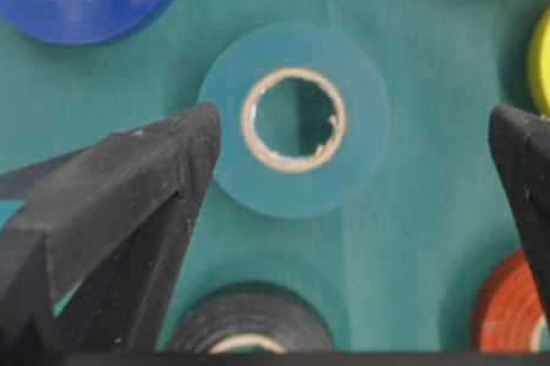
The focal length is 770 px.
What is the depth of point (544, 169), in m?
0.137
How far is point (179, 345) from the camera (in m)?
0.281
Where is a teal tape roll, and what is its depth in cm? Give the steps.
Pixel: (276, 184)
Opposite edges: (280, 24), (315, 214)
Size in the image = sqrt((315 - 280)**2 + (214 - 24)**2) = 193 px
Actual size ~ 7.3 cm
Depth = focal length * actual size / size in the image = 770 * 7.3 / 193 = 29.1 cm
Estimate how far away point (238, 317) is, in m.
0.282
